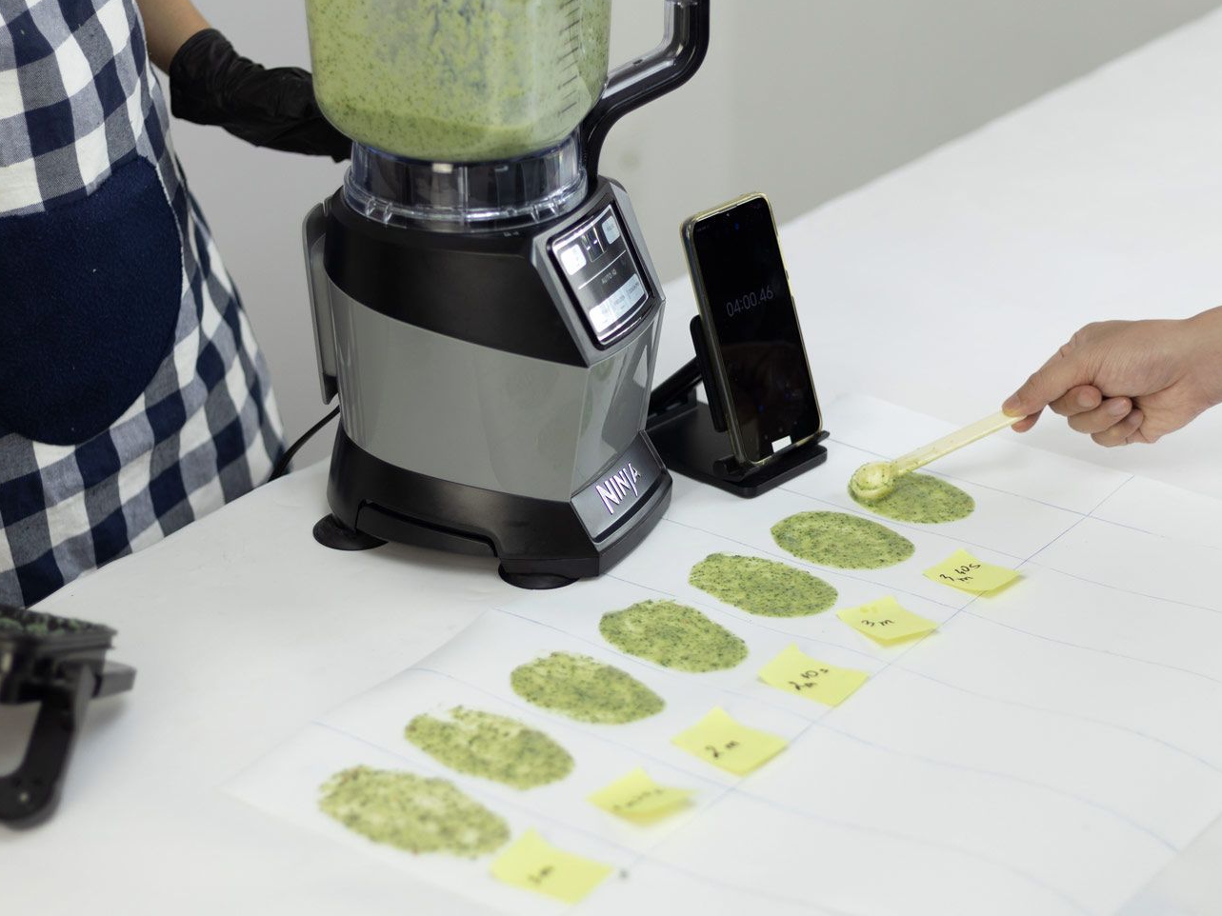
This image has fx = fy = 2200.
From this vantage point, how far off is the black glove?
142.3 cm.
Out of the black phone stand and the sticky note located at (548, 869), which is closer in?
The sticky note.
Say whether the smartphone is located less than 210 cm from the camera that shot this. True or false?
True.
